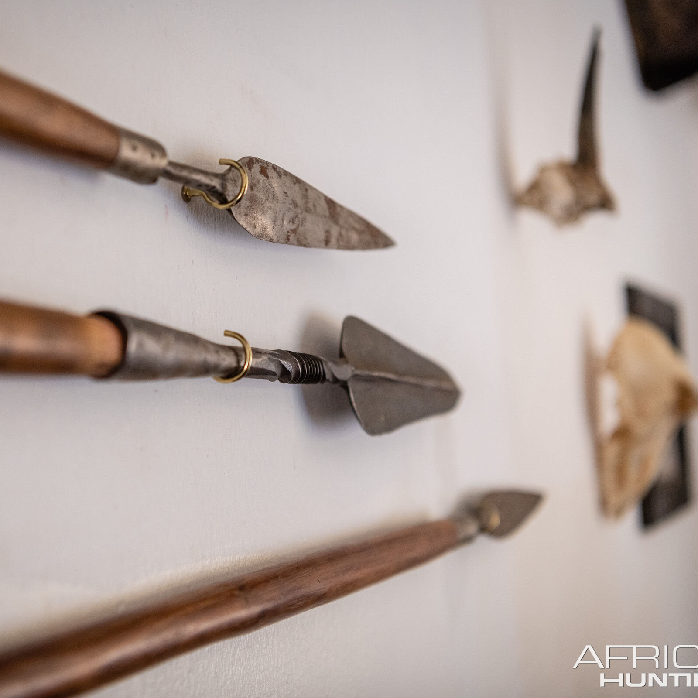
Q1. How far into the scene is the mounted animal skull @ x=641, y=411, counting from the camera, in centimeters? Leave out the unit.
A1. 82.2

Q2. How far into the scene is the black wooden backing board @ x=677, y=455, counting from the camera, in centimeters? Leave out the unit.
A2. 104.6

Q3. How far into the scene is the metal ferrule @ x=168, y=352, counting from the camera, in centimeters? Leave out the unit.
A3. 33.3

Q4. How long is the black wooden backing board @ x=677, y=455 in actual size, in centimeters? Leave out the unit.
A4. 32.0

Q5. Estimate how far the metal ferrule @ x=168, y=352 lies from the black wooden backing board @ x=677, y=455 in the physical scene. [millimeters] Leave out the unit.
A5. 992

